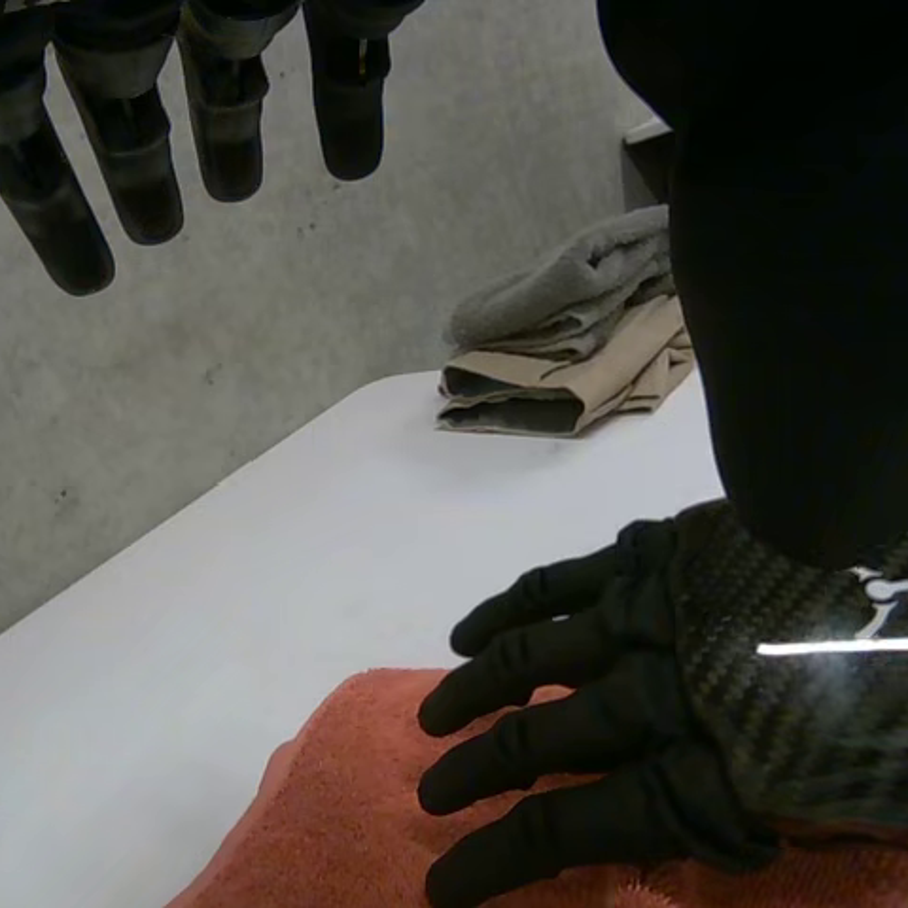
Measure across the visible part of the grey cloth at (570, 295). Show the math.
Real size ~ 8.3 cm
Edges: (548, 256), (601, 347)
Size in pixels = sqrt((601 - 548)**2 + (347 - 256)**2) = 105 px
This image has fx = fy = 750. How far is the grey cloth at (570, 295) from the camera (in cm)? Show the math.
Depth = focal length * real size / size in pixels = 750 * 8.3 / 105 = 59.3 cm
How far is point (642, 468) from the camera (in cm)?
49.9
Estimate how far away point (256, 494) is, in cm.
73.2
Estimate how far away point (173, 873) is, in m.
0.31
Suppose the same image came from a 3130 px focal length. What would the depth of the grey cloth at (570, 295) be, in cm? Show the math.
Depth = focal length * real size / size in pixels = 3130 * 8.3 / 105 = 247.4 cm
